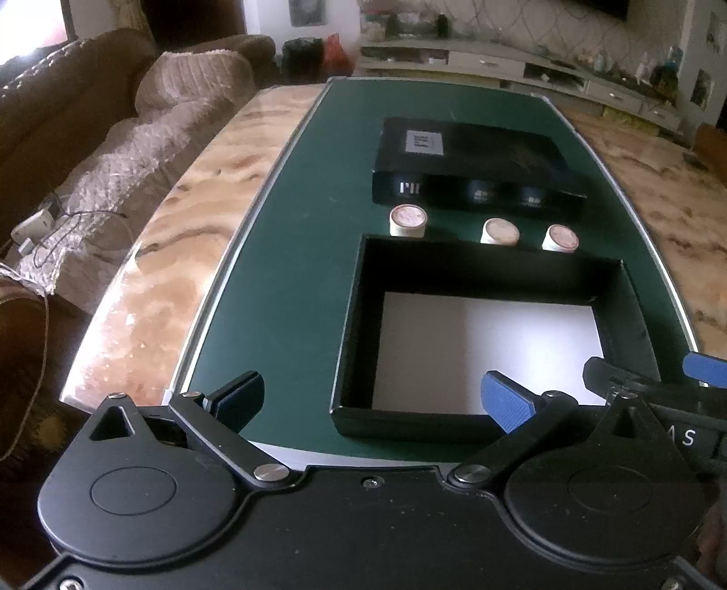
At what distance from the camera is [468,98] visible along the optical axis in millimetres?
640

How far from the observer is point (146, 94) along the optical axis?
1.003 m

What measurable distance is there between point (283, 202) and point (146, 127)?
3.004ft

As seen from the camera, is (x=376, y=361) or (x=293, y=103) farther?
(x=293, y=103)

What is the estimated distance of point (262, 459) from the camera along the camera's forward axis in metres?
0.064

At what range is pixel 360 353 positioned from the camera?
265 mm

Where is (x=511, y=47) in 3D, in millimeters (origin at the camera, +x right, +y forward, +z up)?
(900, 1623, 1577)

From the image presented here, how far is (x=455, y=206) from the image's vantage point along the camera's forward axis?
391 millimetres

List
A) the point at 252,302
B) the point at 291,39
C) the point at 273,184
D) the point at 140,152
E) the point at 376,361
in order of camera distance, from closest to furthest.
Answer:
the point at 376,361
the point at 252,302
the point at 273,184
the point at 140,152
the point at 291,39

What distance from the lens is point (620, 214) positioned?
1.320 ft

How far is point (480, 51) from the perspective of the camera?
1.519 m

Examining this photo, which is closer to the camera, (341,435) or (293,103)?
(341,435)

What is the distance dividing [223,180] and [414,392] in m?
0.429

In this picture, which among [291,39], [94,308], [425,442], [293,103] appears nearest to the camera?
[425,442]

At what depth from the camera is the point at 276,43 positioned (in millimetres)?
1710

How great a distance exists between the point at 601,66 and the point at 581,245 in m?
2.041

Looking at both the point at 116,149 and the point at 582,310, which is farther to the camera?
the point at 116,149

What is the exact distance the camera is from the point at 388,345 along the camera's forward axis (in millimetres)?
287

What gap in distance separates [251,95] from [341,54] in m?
0.907

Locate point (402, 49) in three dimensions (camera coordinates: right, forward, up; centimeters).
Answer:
(18.3, 159.7, 140.8)

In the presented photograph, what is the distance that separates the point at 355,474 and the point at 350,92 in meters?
0.771

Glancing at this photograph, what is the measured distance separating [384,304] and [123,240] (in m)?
0.689

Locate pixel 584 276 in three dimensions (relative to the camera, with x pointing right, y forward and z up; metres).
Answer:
(0.211, 0.290, 0.017)
